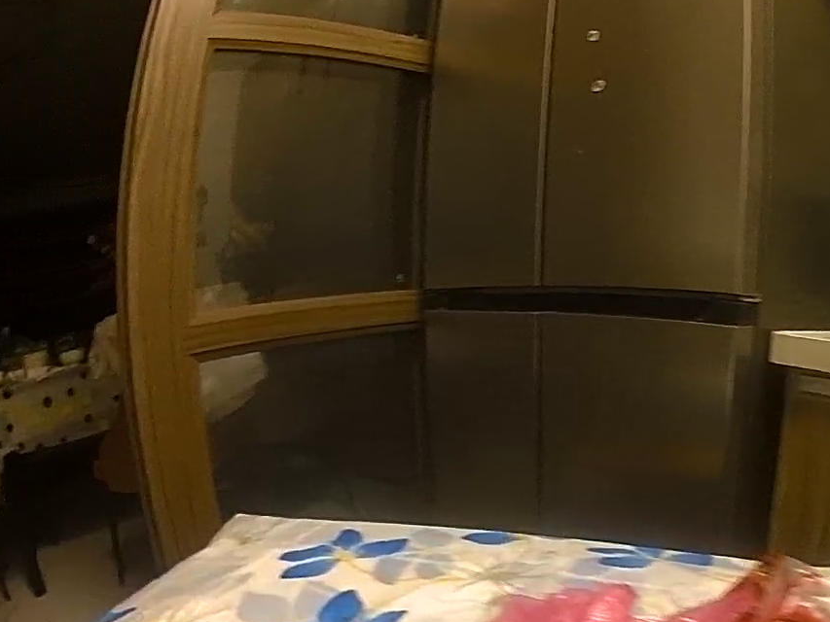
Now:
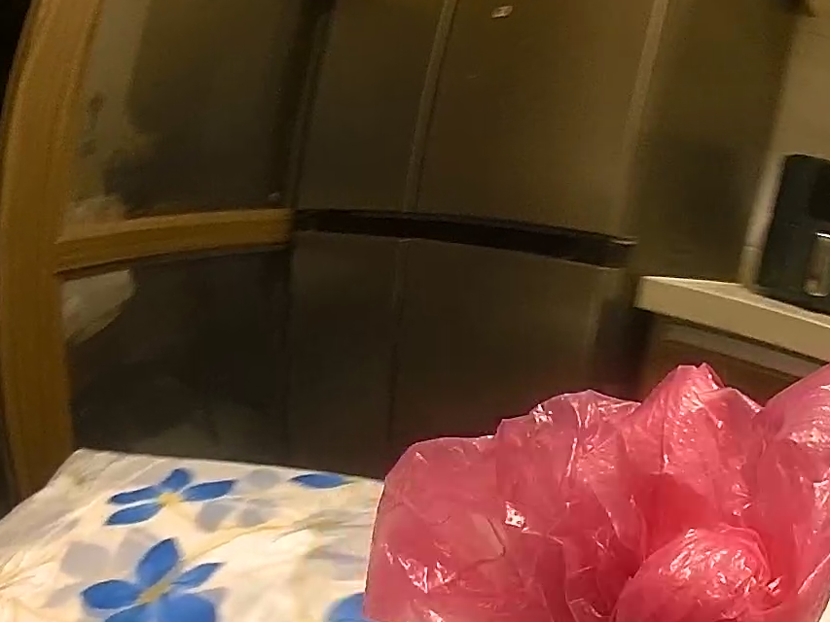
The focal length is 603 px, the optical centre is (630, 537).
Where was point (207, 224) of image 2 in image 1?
[338, 307]
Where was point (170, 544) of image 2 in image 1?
[351, 595]
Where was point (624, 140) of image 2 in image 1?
[737, 201]
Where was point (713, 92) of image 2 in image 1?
[809, 145]
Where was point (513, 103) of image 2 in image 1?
[625, 174]
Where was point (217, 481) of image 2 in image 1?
[389, 540]
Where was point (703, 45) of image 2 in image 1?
[792, 99]
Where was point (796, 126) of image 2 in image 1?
out of view
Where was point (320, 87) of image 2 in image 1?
[431, 171]
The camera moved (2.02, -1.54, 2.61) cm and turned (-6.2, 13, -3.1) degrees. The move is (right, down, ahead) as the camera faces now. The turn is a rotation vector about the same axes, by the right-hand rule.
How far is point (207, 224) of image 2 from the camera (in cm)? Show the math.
In image 1: (338, 307)
Lens distortion: too large to triangulate
Estimated depth ≈ 77.9 cm
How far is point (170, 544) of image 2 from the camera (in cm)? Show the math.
In image 1: (351, 595)
Lens distortion: too large to triangulate
Estimated depth ≈ 29.4 cm
